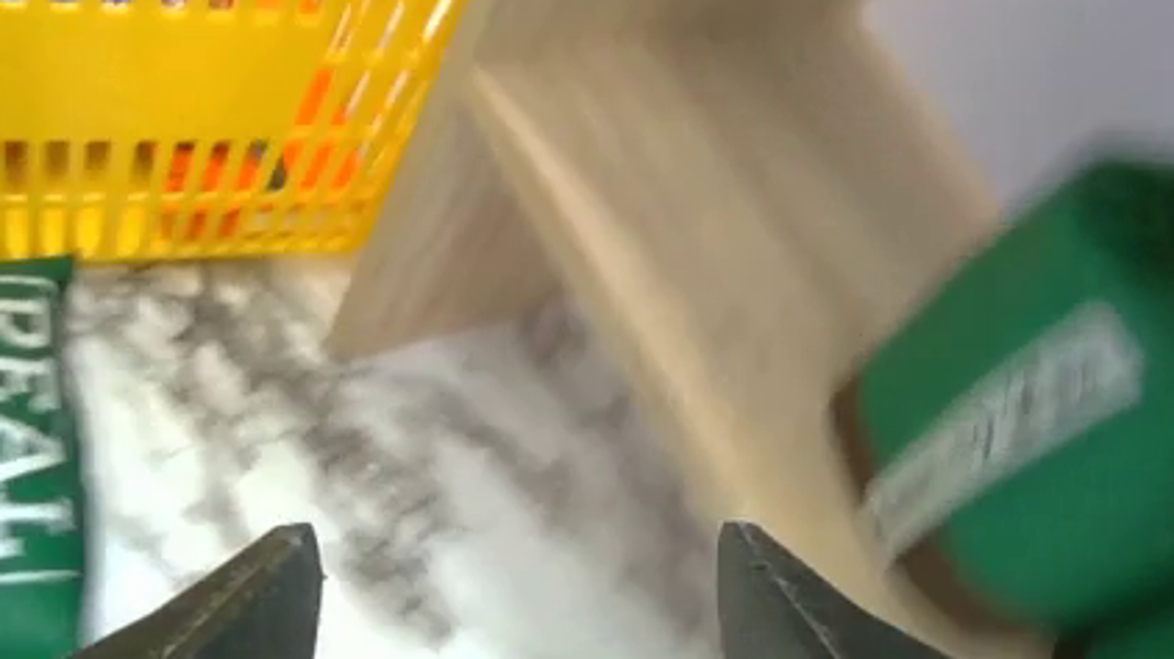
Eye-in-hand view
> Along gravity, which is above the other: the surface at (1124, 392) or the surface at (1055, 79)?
surface at (1124, 392)
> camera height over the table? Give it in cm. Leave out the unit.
47.2
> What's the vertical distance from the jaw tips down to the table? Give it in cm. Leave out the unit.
34.0
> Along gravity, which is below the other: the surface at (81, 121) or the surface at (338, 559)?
surface at (338, 559)
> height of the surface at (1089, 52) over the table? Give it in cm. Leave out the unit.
22.8
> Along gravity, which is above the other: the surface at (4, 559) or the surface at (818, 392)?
surface at (818, 392)
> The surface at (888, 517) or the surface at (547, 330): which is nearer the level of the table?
surface at (547, 330)
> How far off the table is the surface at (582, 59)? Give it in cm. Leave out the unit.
21.4
